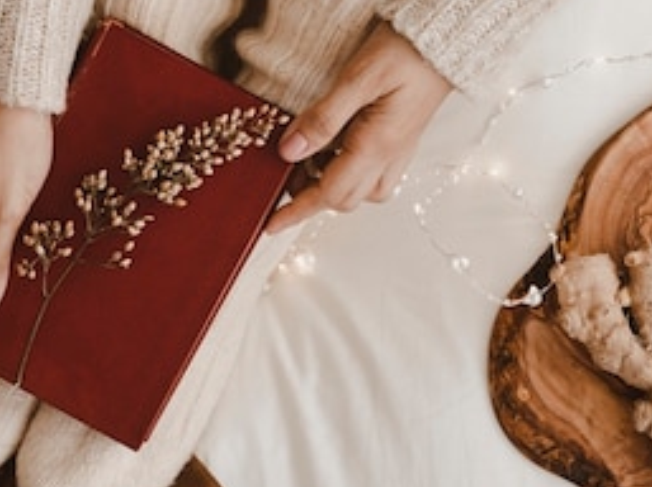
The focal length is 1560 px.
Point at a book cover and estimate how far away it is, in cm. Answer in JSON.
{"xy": [130, 234], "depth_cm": 78.0}
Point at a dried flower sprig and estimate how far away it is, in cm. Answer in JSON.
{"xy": [123, 201], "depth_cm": 78.3}
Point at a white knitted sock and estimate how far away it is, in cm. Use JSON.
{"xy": [117, 470], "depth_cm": 83.0}
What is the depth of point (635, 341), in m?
0.806
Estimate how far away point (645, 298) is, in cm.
80.6
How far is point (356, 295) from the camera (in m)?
0.874
